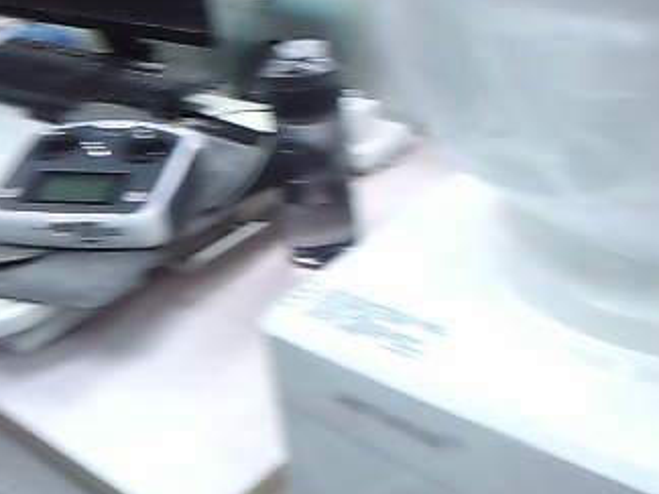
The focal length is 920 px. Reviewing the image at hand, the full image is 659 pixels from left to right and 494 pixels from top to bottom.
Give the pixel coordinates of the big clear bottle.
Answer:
(649,11)

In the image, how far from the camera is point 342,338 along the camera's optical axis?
0.394 m

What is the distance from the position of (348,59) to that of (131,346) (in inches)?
20.65

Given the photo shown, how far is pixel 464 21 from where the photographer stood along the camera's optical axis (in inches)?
12.28

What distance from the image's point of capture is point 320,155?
807mm

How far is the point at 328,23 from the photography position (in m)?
1.149

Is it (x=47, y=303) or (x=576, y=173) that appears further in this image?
(x=47, y=303)

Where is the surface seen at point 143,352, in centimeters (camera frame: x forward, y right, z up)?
(77.3, -15.5, -8.8)

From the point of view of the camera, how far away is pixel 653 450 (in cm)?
31.4

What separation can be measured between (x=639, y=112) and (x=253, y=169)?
0.644 meters

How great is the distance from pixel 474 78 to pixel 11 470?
65.2 centimetres

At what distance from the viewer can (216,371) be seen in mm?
738

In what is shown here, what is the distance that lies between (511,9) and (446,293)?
6.09 inches

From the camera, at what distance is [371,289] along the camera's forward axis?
0.424 metres

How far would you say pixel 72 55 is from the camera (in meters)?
1.255

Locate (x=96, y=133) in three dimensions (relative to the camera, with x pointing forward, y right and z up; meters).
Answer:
(0.862, -0.216, 0.106)

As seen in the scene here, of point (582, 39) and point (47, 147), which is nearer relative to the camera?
point (582, 39)

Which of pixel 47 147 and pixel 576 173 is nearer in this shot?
pixel 576 173
